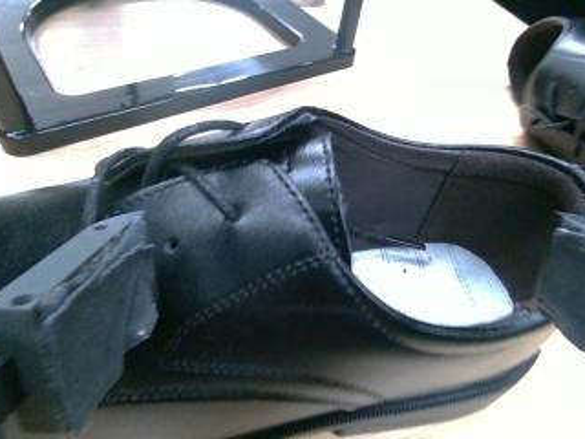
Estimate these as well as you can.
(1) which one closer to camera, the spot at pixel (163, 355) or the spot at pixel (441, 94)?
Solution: The spot at pixel (163, 355)
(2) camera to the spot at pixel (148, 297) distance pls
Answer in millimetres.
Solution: 89 millimeters
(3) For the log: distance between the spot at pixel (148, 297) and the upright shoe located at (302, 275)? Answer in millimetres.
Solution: 34 millimeters
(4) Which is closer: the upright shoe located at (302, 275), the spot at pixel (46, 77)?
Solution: The upright shoe located at (302, 275)
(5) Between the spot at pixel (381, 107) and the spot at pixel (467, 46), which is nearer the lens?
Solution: The spot at pixel (381, 107)
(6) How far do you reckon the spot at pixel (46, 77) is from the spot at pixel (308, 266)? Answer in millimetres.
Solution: 256 millimeters
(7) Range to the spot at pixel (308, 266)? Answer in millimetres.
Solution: 90 millimeters
